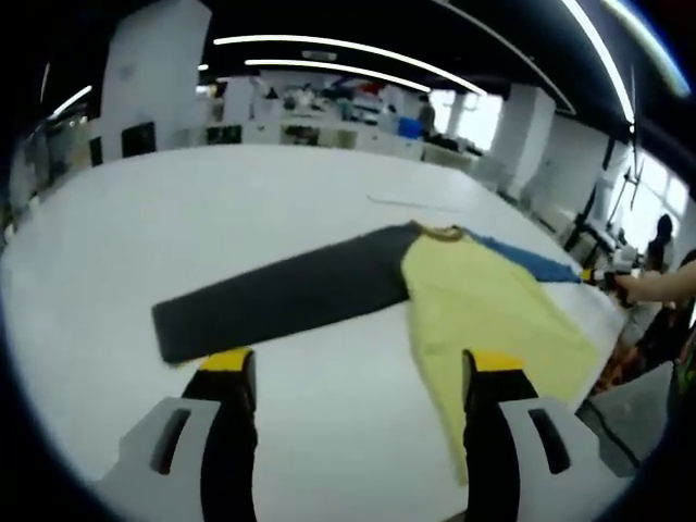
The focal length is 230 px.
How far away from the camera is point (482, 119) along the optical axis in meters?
3.98

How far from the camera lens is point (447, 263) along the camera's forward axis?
37.4 centimetres

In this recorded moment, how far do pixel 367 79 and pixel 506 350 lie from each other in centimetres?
633.1

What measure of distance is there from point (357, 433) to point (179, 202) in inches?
20.61

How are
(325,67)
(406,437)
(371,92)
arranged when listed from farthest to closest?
1. (371,92)
2. (325,67)
3. (406,437)

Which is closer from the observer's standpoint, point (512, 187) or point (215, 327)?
point (215, 327)

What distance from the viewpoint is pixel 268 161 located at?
69.2 centimetres

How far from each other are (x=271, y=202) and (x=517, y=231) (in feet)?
2.32

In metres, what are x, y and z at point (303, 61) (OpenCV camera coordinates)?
(-1.269, -4.606, 3.947)

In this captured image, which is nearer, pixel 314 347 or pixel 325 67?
pixel 314 347

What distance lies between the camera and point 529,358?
0.745 feet

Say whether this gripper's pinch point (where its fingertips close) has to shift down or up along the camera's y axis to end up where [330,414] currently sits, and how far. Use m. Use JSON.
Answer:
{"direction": "down", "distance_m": 0.083}

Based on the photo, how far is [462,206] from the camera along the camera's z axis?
662 mm

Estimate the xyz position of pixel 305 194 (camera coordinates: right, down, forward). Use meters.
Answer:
(-0.119, -0.139, 0.503)

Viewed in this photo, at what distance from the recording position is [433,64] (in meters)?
3.67

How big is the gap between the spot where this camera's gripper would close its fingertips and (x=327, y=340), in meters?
0.11

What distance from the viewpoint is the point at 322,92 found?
15.256 ft

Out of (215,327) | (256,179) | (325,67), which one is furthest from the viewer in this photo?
(325,67)

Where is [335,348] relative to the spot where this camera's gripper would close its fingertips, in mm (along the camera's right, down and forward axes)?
(-19, 42, 92)

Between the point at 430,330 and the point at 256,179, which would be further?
the point at 256,179

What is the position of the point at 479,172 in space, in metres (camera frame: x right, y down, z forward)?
(1.458, -0.996, 2.376)

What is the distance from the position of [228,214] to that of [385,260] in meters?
0.29

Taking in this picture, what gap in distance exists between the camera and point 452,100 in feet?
15.10

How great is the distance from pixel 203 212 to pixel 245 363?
1.322ft

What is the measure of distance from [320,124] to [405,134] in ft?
3.33

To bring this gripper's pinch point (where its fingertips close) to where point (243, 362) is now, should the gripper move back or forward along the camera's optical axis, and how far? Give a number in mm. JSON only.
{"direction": "back", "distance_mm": 41}

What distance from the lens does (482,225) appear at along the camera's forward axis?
0.56 meters
